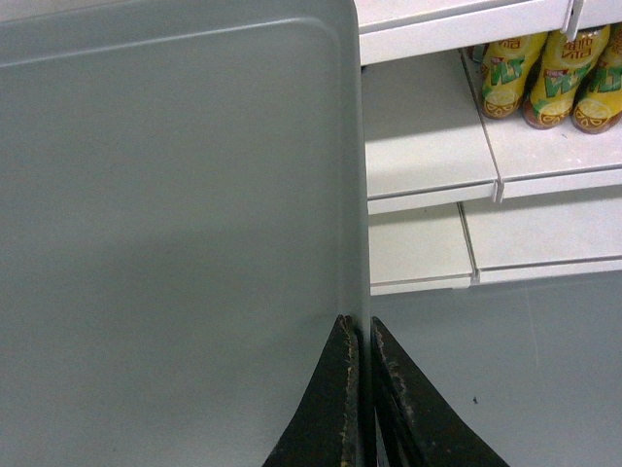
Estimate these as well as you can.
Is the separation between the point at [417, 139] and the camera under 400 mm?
No.
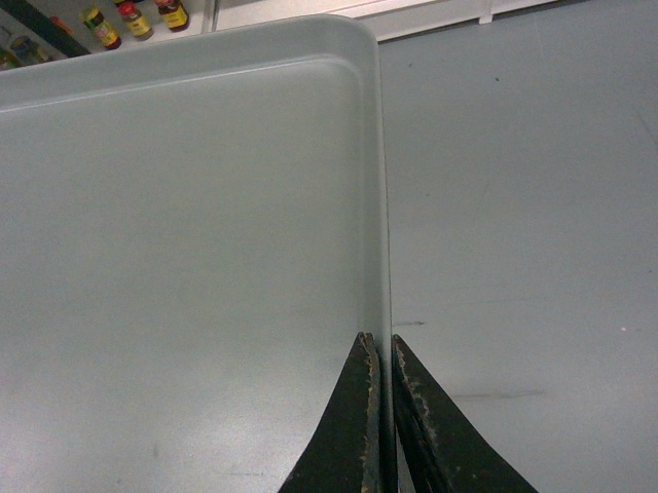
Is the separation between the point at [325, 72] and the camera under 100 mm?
No.
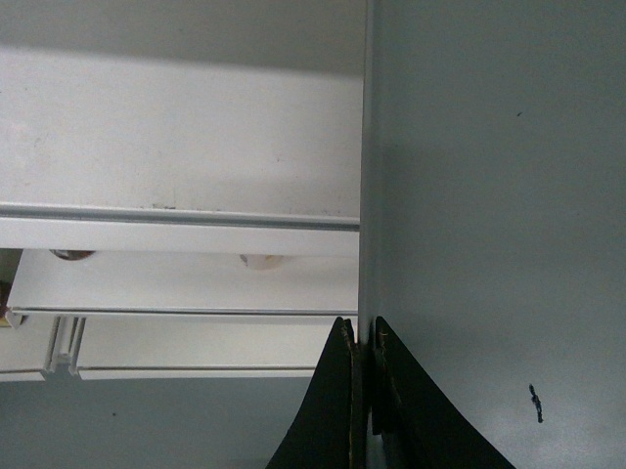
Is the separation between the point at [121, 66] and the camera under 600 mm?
Yes.
